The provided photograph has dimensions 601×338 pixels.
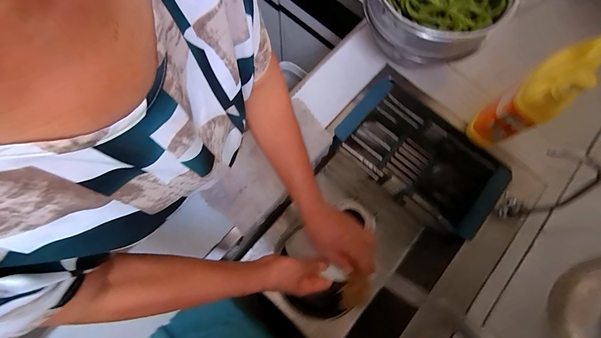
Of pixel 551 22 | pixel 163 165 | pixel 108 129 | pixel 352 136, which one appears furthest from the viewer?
pixel 551 22

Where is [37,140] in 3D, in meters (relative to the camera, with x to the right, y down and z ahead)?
(-0.139, -0.015, 0.142)

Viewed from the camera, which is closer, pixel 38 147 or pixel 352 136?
pixel 38 147

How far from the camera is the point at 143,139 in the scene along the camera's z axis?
19.3 cm

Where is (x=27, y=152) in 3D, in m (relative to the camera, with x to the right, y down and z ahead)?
(-0.144, -0.009, 0.141)

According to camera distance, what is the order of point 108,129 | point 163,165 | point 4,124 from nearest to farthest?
1. point 4,124
2. point 108,129
3. point 163,165

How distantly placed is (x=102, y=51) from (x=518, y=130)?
60.6cm

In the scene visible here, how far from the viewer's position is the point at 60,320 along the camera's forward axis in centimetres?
27.9

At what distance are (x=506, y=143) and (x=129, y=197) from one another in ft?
2.34

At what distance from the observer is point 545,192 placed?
1.923 feet

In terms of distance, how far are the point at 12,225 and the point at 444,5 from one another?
2.113 feet

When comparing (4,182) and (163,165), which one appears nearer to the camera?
(4,182)

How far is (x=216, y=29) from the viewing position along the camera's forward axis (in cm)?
22.2

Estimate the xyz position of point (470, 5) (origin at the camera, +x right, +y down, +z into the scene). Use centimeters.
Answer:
(33.1, -31.8, 52.6)

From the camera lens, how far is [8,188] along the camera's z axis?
140mm

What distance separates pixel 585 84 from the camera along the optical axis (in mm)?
384

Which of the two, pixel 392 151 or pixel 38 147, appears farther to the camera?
pixel 392 151

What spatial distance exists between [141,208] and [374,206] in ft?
2.44

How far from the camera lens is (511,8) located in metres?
0.53

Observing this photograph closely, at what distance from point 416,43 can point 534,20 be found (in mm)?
593

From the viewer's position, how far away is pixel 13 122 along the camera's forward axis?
0.13m

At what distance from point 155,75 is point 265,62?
7.28 inches

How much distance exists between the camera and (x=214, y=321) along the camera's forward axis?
50.1cm
